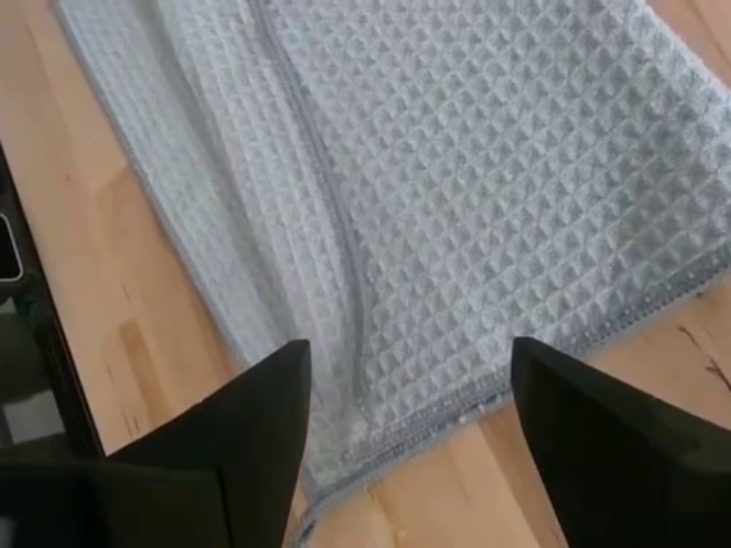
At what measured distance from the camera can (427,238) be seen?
0.181 meters

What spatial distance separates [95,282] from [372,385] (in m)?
0.157

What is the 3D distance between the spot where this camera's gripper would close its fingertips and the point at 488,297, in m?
0.071

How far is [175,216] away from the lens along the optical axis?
22.9cm

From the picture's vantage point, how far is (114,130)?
245 mm

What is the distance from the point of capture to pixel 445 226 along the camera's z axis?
7.03 inches

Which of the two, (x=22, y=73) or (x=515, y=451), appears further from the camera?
(x=22, y=73)

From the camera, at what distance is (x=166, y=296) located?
23.0cm

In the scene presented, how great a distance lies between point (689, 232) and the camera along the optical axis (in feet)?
0.475

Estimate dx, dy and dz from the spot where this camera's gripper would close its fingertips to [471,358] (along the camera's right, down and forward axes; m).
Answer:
(0.026, 0.011, 0.065)

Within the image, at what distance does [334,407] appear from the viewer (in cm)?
19.6

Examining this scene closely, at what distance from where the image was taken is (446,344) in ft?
0.583

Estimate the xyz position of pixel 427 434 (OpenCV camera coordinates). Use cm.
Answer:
(2.3, 5.9, 18.1)

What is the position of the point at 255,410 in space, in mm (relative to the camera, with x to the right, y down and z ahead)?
(-16, 20, 71)

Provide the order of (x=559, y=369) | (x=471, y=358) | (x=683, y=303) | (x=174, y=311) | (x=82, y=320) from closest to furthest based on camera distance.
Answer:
1. (x=559, y=369)
2. (x=683, y=303)
3. (x=471, y=358)
4. (x=174, y=311)
5. (x=82, y=320)

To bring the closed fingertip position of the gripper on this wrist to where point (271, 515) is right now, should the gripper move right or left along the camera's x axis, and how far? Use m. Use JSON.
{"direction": "left", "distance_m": 0.026}

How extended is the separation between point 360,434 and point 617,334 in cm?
9.9

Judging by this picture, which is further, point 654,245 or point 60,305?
point 60,305

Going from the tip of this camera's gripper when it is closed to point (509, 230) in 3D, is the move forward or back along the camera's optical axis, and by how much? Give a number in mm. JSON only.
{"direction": "forward", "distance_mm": 61}

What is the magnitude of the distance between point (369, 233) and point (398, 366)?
5.1cm

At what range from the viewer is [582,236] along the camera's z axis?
0.160m

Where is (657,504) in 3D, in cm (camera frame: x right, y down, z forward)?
(3.6, 2.9, 6.0)

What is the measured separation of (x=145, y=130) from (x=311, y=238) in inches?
4.20

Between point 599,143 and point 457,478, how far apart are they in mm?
124

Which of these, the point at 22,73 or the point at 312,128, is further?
the point at 22,73

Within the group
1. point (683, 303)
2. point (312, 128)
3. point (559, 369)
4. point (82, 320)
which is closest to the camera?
point (559, 369)

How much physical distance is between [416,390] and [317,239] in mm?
70
